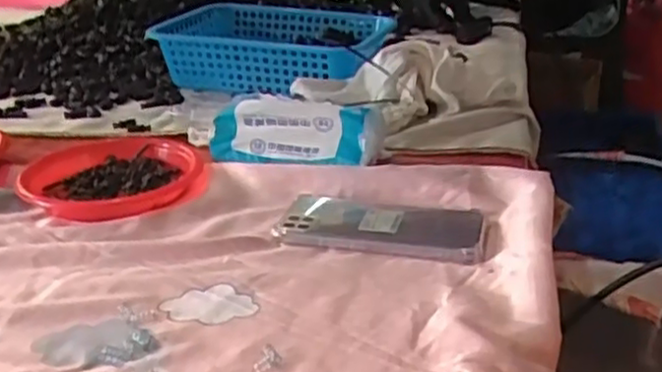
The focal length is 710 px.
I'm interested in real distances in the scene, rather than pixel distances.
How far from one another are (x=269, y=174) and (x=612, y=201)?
2.191 ft

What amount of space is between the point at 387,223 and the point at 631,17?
172.6 cm

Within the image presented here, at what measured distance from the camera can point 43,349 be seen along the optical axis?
441mm

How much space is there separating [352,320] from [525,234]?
0.527ft

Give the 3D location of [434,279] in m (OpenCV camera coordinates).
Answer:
(0.074, 0.067, 0.505)

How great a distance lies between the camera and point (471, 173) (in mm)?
649

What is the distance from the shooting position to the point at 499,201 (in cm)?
61.9

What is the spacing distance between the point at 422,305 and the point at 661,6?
78.83 inches

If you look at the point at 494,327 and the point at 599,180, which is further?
the point at 599,180

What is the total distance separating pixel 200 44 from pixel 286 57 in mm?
126

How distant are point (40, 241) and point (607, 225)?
80.8 centimetres

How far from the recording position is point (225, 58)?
96.0cm

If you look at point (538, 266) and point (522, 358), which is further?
point (538, 266)

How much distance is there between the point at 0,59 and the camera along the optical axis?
1142mm

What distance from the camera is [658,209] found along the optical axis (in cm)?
111.7

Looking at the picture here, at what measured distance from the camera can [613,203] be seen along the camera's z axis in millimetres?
1100

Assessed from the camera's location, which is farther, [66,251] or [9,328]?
[66,251]

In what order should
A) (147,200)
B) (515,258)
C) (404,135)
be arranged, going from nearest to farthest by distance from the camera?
(515,258), (147,200), (404,135)

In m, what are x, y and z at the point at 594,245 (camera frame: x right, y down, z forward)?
(0.385, 0.087, 1.036)

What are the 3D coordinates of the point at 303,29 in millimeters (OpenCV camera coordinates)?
(-45, -263, 1187)

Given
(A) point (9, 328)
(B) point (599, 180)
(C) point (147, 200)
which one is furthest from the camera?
(B) point (599, 180)

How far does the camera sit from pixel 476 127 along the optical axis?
85.4 centimetres

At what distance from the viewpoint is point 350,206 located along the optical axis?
0.60 meters
